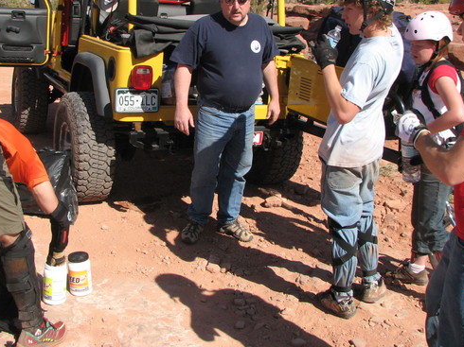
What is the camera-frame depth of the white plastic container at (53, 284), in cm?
306.8
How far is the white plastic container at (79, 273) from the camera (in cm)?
316.6
